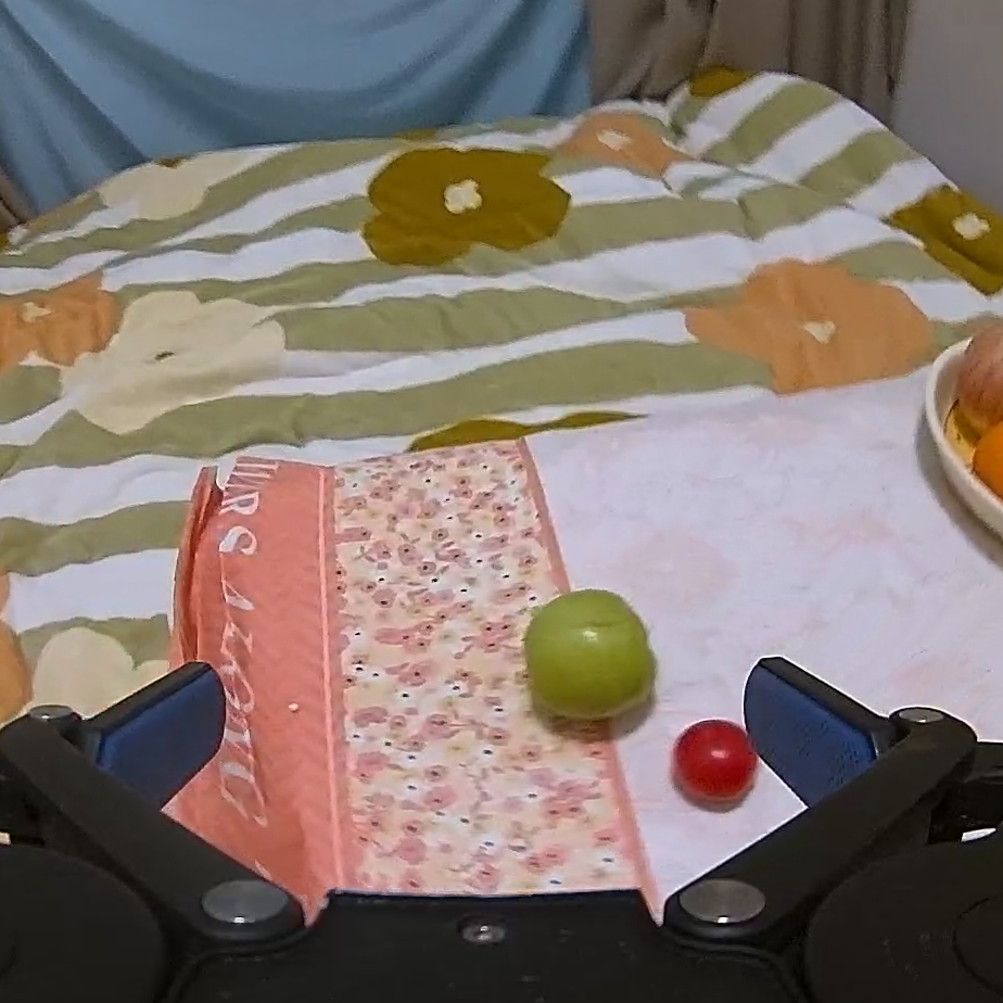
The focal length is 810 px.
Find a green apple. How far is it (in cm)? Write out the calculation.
Pixel: (585, 644)
Opposite edges: (572, 591), (603, 718)
Size in pixels = √((603 - 572)² + (718 - 591)²) = 131 px
Real size ≈ 5.1 cm
Depth = focal length · real size / size in pixels = 810 · 5.1 / 131 = 31.5 cm
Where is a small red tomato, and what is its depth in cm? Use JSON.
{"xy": [712, 752], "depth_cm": 28.4}
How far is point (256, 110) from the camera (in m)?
1.368
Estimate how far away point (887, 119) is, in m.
1.395
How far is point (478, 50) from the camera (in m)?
1.392
